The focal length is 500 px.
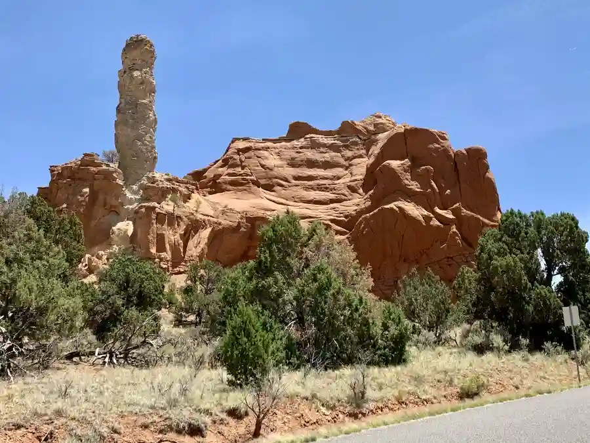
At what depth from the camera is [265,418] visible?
1029cm

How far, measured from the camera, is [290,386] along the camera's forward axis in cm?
1181

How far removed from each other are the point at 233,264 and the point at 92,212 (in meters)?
12.1

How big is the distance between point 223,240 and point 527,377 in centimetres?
3084

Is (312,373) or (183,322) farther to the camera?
(183,322)

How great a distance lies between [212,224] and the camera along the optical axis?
42812 millimetres

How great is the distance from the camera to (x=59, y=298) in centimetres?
1561

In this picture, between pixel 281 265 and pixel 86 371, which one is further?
pixel 281 265

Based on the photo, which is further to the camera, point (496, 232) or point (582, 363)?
point (496, 232)

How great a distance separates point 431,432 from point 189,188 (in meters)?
37.6

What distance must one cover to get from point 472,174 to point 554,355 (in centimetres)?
3092

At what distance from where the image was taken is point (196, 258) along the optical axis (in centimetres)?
4047

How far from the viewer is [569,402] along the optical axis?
441 inches

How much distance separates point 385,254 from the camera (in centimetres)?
4359

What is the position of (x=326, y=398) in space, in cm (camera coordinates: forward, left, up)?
(1163, -72, -410)

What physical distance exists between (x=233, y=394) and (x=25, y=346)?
7808 millimetres

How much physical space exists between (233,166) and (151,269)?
25.4 meters

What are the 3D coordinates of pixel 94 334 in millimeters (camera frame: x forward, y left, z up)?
(22922, 9179, -5168)

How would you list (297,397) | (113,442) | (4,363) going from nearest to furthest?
(113,442)
(297,397)
(4,363)

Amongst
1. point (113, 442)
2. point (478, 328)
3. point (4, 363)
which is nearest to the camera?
point (113, 442)

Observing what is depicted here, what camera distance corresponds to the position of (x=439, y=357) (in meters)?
18.3

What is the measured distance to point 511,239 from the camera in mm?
21656

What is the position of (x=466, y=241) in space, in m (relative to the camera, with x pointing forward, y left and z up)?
(44.16, -15.14, -1.74)
